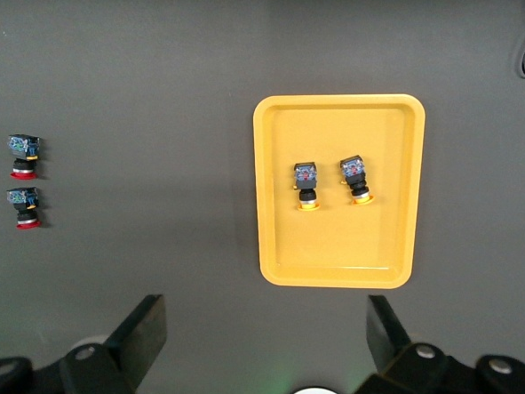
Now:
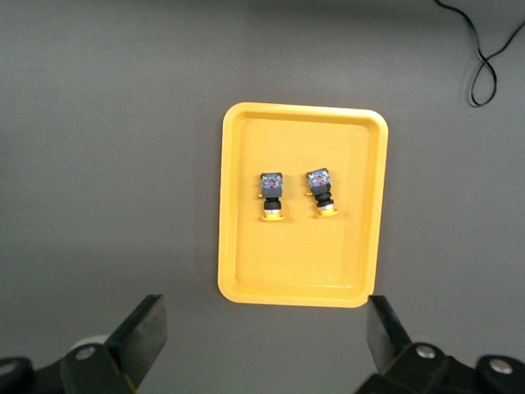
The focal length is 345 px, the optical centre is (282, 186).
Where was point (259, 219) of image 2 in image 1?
[296, 208]
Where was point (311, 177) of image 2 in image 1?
[345, 167]
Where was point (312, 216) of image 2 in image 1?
[347, 203]
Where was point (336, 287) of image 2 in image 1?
[374, 269]
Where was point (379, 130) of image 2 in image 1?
[415, 114]
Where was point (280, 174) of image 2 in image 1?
[313, 165]
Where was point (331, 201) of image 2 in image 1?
[366, 189]
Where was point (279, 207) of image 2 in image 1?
[314, 197]
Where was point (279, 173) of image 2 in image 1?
[312, 164]
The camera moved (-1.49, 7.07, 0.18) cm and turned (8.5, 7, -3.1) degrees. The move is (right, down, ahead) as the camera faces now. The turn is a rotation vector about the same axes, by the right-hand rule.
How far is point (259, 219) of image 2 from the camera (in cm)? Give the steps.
In image 1: (296, 208)
Lens distortion: small
With the camera's turn undone = (296, 208) rotated by (-8.5, -7, 3.1) degrees = (251, 260)
Shift in y = 260 − 219 = 41 px
Pixels from centre = 260 − 186 = 74 px
Depth = (focal length × move down − pixels from centre × move ahead) ÷ shift = (345 × 7.07 − 74 × 0.18) ÷ 41 = (2439.15 − 13.32) ÷ 41 = 2425.83 ÷ 41 = 59.2 cm
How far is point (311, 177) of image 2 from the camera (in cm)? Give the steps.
In image 1: (345, 167)
Lens distortion: small
With the camera's turn undone = (345, 167) rotated by (-8.5, -7, 3.1) degrees = (302, 221)
Shift in y = 221 − 177 = 44 px
Pixels from centre = 221 − 186 = 35 px
Depth = (focal length × move down − pixels from centre × move ahead) ÷ shift = (345 × 7.07 − 35 × 0.18) ÷ 44 = (2439.15 − 6.3) ÷ 44 = 2432.85 ÷ 44 = 55.3 cm
